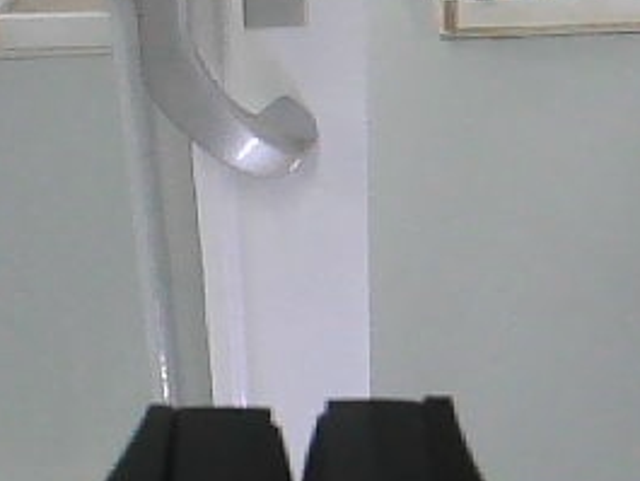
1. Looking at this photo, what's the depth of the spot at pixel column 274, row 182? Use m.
0.524
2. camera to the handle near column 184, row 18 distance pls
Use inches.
17.7
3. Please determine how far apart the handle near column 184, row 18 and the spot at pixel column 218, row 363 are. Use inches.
7.4
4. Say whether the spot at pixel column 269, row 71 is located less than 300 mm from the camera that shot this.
No.
